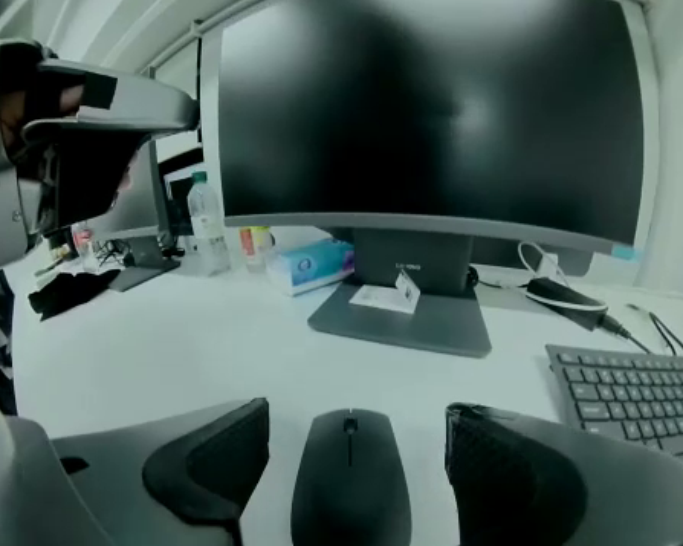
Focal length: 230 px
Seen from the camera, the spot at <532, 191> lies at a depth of 17.9 cm.
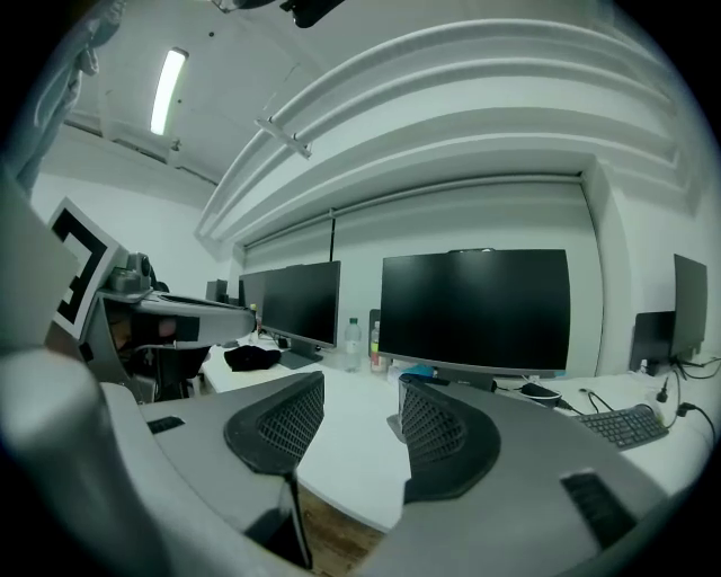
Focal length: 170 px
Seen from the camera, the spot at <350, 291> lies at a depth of 114.4 cm.
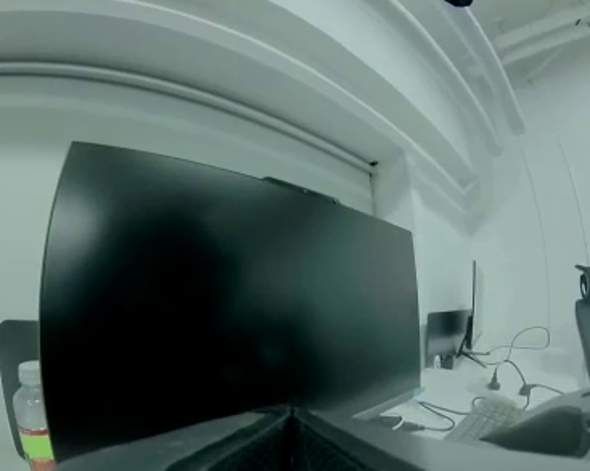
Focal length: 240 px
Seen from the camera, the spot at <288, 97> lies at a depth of 86.5 cm.
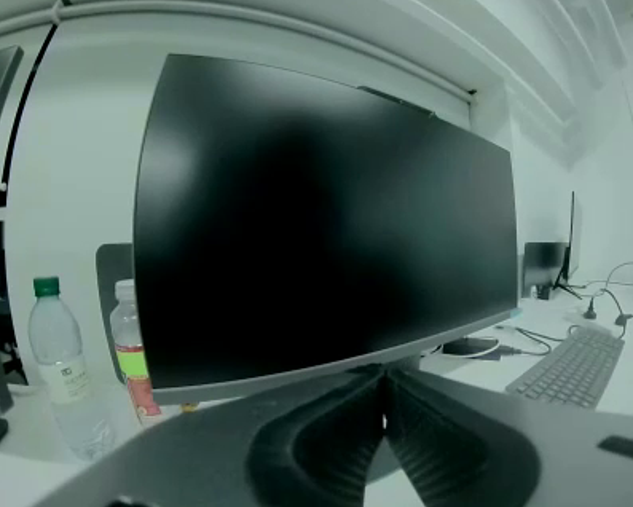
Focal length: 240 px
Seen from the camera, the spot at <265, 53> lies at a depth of 63.5 cm.
